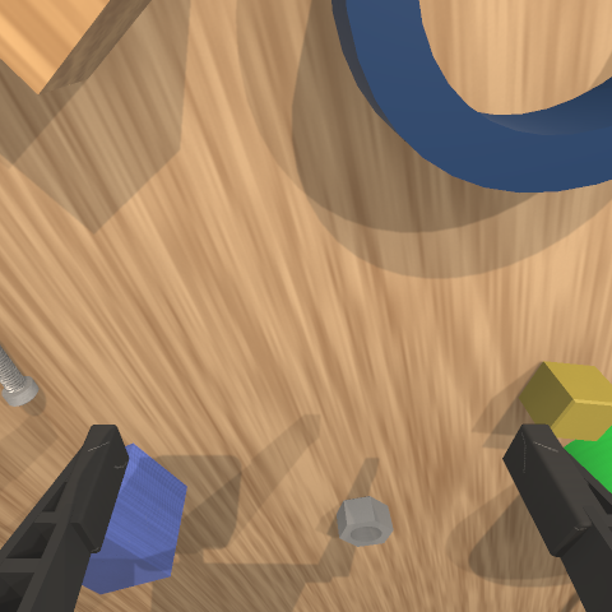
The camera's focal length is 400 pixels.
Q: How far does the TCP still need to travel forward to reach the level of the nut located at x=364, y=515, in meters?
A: around 0.042 meters
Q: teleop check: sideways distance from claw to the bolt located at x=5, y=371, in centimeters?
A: 11.7 centimeters to the left
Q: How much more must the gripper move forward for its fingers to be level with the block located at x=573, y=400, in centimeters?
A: around 3.4 centimeters
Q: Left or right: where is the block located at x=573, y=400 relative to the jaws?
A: right
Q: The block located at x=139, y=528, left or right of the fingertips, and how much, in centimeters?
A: 6.9 centimeters to the left
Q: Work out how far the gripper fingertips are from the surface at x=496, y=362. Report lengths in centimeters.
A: around 10.0 centimeters
